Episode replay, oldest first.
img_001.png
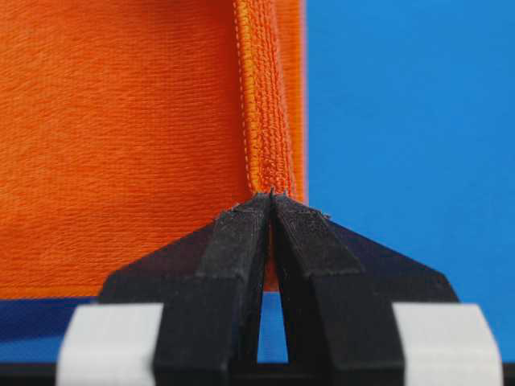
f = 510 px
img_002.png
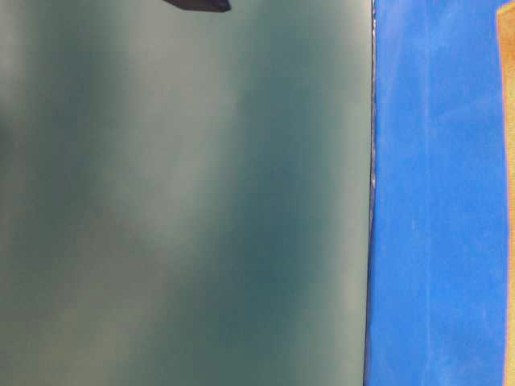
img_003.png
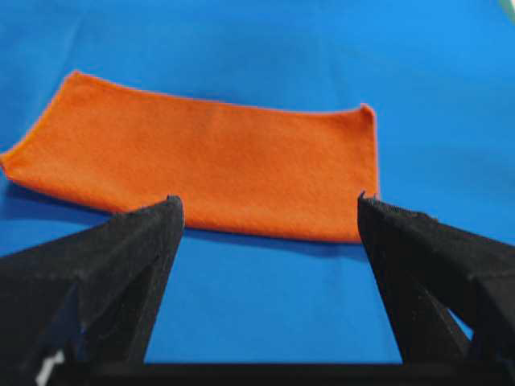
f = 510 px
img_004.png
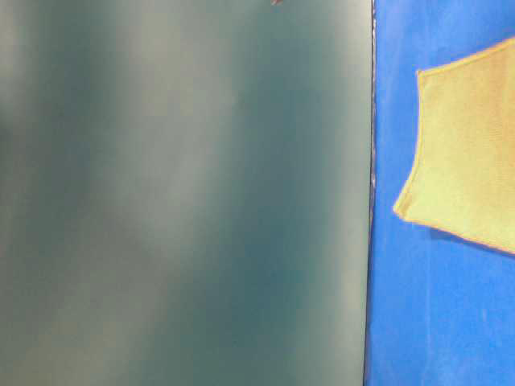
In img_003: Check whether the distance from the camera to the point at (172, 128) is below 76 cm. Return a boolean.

True

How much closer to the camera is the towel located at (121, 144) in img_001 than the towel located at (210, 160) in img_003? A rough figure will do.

23 cm

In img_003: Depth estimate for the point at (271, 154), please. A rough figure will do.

Around 44 cm

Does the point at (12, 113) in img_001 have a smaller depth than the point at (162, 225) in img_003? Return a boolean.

False

